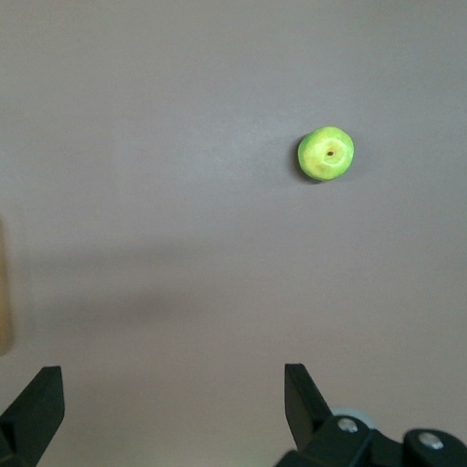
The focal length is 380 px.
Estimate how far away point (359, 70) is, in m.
0.605
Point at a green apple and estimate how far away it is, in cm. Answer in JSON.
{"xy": [327, 150], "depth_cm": 55.9}
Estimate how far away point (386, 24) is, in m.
0.596
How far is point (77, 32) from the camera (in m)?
0.598
